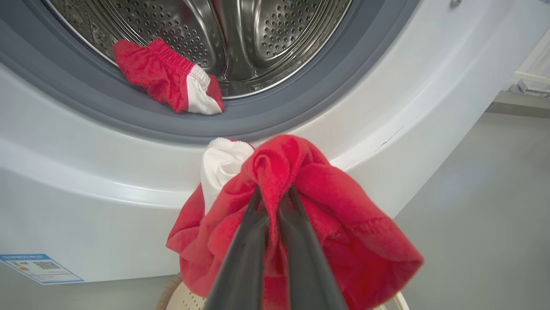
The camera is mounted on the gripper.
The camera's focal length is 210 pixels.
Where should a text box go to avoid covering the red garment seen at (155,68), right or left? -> Right.
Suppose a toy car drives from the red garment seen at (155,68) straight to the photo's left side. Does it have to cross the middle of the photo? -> No.
